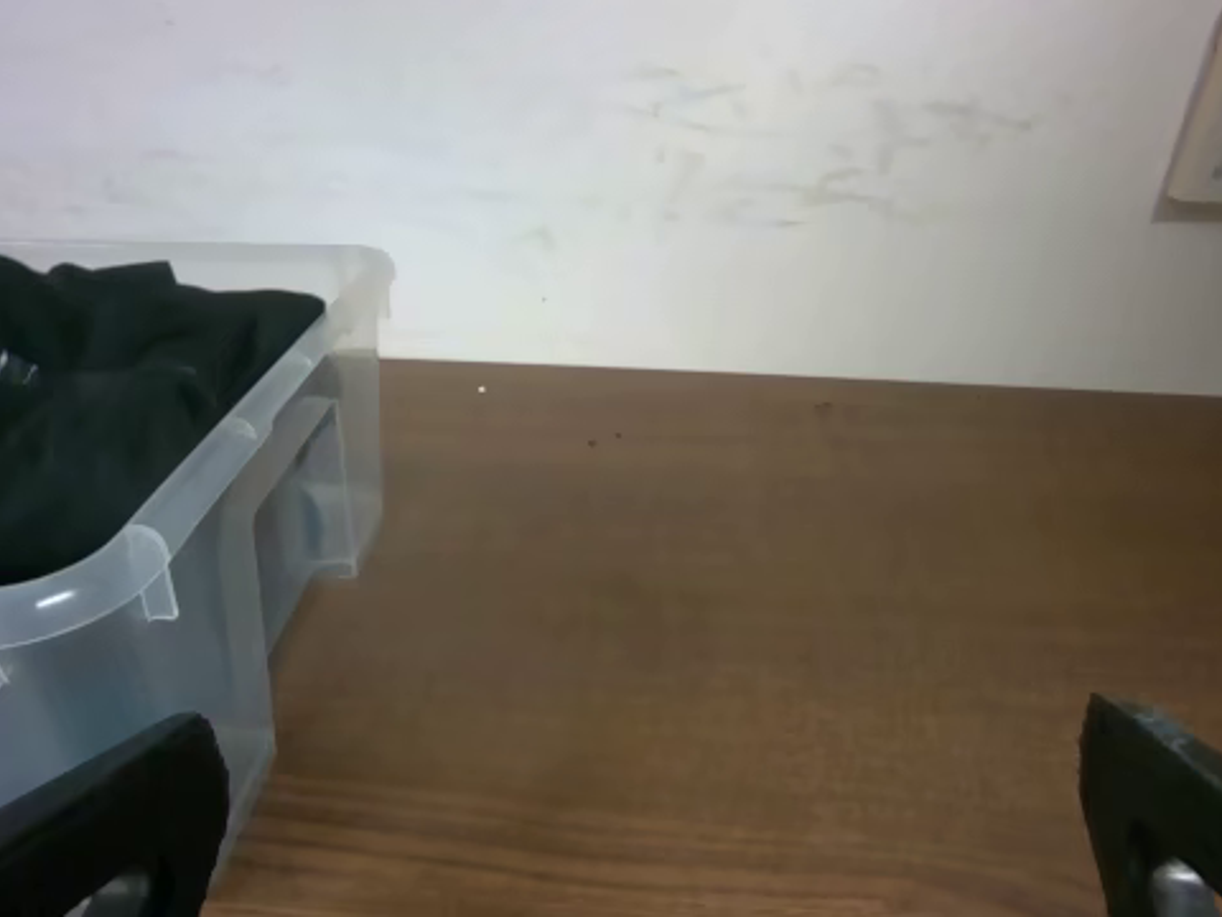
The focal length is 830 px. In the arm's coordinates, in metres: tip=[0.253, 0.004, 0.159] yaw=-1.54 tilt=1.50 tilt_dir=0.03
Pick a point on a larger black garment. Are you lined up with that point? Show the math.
Larger black garment: at (54, 380)
Where the gripper would land if it went straight down: below the picture
Offset right in the picture ~ -0.179 m
Offset up in the picture ~ 0.170 m
Picture right, in the arm's axes = (cos(yaw), sin(yaw)) = (cos(-1.54), sin(-1.54)) = (0.031, -1.000)
Picture up, in the arm's axes = (-sin(yaw), cos(yaw)) = (1.000, 0.031)
Move = offset right * picture right + offset up * picture up = -0.179 * (0.031, -1.000) + 0.170 * (1.000, 0.031) = (0.164, 0.184) m
Goal = tip + move = (0.253, 0.004) + (0.164, 0.184) = (0.417, 0.188) m
Length of the move = sqrt(0.164**2 + 0.184**2) = 0.246 m
Lined up (within 0.02 m)? 0.246 >= 0.02, so no
